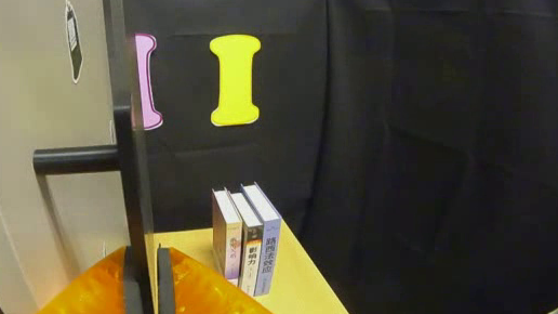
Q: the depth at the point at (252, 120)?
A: about 106.3cm
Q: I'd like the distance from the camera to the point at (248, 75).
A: about 99.9cm
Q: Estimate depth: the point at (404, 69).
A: about 92.2cm
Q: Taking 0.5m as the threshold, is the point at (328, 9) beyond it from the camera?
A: yes
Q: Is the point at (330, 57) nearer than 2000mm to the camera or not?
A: yes
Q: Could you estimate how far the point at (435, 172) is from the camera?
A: about 92.3cm
